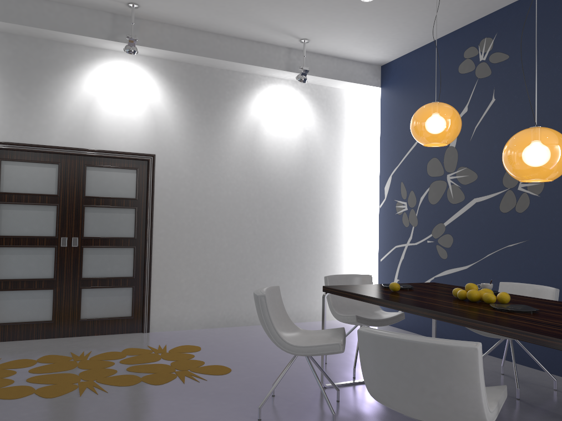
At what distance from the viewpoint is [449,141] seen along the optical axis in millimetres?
3503

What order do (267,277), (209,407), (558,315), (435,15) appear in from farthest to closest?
(267,277) → (435,15) → (209,407) → (558,315)

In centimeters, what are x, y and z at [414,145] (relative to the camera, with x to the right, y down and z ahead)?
(165, -80, 608)

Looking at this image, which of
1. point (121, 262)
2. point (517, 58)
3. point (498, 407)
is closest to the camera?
point (498, 407)

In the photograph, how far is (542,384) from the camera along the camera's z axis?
4.01 m

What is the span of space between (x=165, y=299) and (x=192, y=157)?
1.72 m

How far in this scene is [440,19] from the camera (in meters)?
5.26

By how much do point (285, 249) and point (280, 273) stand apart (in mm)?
324

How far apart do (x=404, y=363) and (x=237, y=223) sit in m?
4.35

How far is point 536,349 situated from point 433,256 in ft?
5.06

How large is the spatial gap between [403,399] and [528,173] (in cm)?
150

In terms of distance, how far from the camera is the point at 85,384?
3.76 m

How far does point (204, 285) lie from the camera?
5943 mm

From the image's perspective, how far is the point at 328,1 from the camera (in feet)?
16.1

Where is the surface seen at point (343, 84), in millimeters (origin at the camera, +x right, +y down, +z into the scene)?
(848, -1707, 6650)

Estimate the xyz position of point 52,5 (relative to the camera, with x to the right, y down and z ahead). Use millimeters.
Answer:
(-2336, -2100, 5039)

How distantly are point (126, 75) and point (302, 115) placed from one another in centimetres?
227

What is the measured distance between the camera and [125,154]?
5589mm

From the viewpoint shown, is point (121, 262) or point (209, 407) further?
point (121, 262)

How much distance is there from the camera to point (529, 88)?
15.2ft

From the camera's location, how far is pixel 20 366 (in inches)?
165

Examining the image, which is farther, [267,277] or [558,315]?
[267,277]

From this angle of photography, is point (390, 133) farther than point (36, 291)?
Yes
